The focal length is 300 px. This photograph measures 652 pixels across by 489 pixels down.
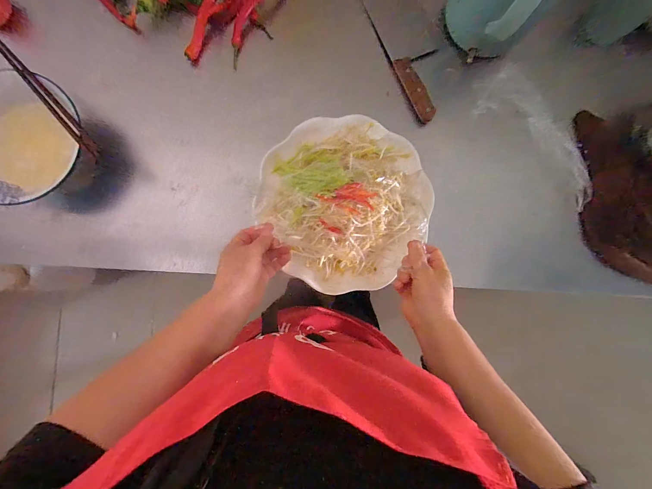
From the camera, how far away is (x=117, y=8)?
485 mm

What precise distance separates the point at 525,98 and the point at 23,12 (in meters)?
0.844

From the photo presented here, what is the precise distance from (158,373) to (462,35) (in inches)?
25.75

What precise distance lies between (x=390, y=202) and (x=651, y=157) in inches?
17.97

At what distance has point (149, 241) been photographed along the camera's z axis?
1.606 ft

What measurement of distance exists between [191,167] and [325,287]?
11.77 inches

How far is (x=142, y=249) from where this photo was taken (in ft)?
1.596

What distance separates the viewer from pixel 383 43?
52.6 cm

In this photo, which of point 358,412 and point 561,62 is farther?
point 561,62

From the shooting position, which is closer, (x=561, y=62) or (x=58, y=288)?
(x=561, y=62)

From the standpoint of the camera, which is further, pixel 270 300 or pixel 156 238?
pixel 270 300

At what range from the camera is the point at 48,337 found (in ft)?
3.604

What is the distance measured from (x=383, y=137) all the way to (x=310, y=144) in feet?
0.398

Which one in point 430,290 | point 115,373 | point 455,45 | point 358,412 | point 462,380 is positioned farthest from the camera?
point 455,45

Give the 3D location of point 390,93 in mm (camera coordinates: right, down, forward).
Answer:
(114, -267, 526)

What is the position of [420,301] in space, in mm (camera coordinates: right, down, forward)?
(120, 72, 376)

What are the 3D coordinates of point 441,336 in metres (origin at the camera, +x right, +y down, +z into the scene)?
(0.138, 0.110, 0.354)

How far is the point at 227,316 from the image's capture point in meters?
0.320

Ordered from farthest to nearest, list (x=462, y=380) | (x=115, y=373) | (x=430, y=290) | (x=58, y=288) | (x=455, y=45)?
1. (x=58, y=288)
2. (x=455, y=45)
3. (x=430, y=290)
4. (x=462, y=380)
5. (x=115, y=373)

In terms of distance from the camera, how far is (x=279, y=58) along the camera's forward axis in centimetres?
52.0

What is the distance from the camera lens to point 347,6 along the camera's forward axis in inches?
20.59

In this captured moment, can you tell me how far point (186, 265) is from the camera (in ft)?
1.637

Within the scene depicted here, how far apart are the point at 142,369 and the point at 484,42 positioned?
663 millimetres
